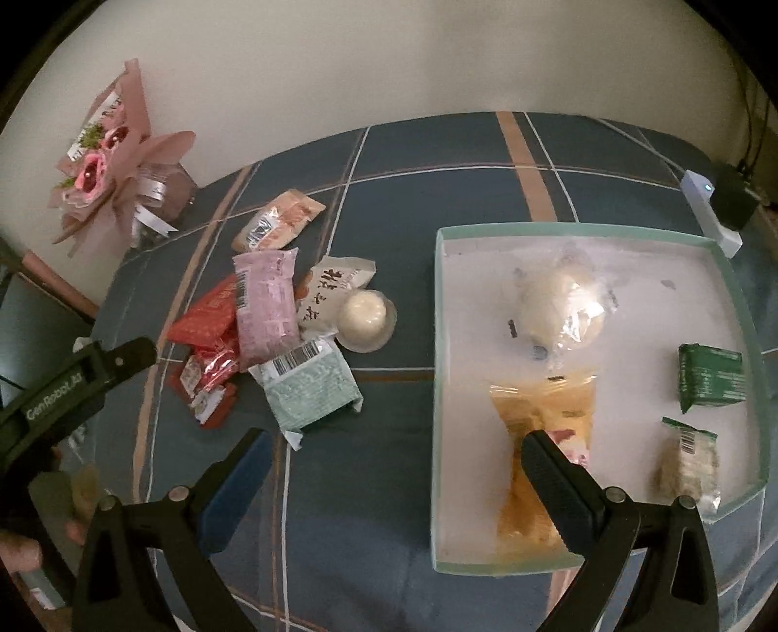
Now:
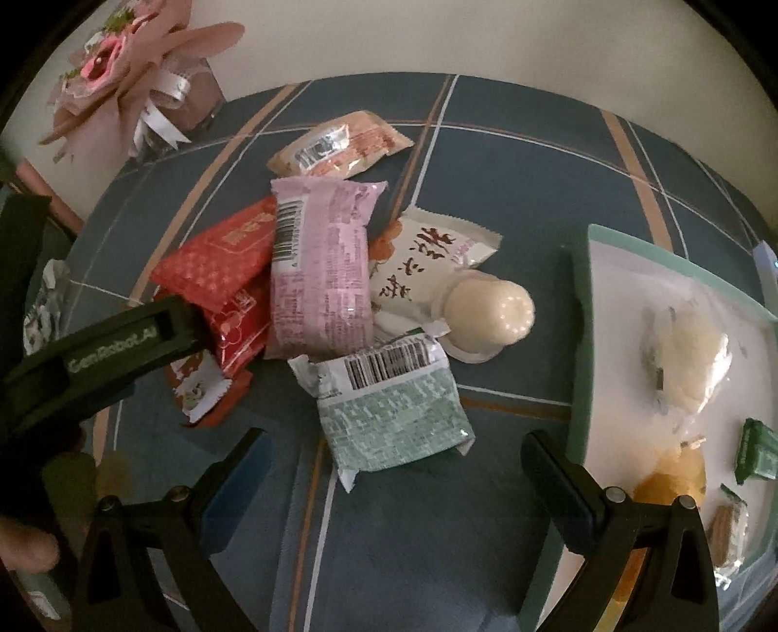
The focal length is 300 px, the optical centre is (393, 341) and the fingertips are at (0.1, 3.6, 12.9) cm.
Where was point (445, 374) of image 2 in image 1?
[330, 357]
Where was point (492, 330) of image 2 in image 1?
[355, 325]
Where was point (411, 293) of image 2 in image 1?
[319, 315]
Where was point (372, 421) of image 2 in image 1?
[293, 393]
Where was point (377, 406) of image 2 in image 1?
[294, 384]
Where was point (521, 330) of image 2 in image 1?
[374, 319]
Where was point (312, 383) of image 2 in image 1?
[261, 378]
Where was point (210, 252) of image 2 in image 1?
[202, 314]
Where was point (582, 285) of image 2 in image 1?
[438, 276]
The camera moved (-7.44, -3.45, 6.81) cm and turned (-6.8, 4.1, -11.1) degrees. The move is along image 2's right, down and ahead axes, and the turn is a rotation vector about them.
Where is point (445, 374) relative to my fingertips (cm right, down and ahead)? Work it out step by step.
Same point in image 1: (330, 357)
Lens distortion: small
Without the rotation = (330, 357) rotated by (6.8, -4.1, 11.1) degrees = (309, 307)
Shift in x = 309 - 445 = -136 px
Pixels from centre = 309 - 393 = -84 px
Depth = (focal length * move right - pixels from centre * move ahead) / shift = (300 * (-7.44) - (-84) * 6.81) / (-136) = (-2232 - (-572.04)) / (-136) = -1659.96 / (-136) = 12.2 cm
Right of the camera = (x - centre x) * depth / focal length = (445 - 393) * 12.2 / 300 = 2.1 cm
Down from the camera = (y - centre y) * depth / focal length = (374 - 341) * 12.2 / 300 = 1.3 cm
From the fingertips = (right, down, depth) - fingertips = (2.1, 1.3, 12.2) - (0.1, 3.6, 12.9) = (2.0, -2.3, -0.7) cm
Would closing now pinch that exact spot? no
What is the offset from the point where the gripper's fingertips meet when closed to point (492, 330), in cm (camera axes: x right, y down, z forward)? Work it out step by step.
Same point in image 1: (355, 325)
Lens distortion: small
Without the rotation = (355, 325) rotated by (6.8, -4.1, 11.1) degrees = (340, 279)
Shift in x = 340 - 492 = -152 px
Pixels from centre = 340 - 393 = -53 px
Depth = (focal length * move right - pixels from centre * move ahead) / shift = (300 * (-7.44) - (-53) * 6.81) / (-152) = (-2232 - (-360.93)) / (-152) = -1871.07 / (-152) = 12.3 cm
Right of the camera = (x - centre x) * depth / focal length = (492 - 393) * 12.3 / 300 = 4.1 cm
Down from the camera = (y - centre y) * depth / focal length = (330 - 341) * 12.3 / 300 = -0.5 cm
From the fingertips = (right, down, depth) - fingertips = (4.1, -0.5, 12.3) - (0.1, 3.6, 12.9) = (4.0, -4.1, -0.6) cm
Would closing now pinch that exact spot? no
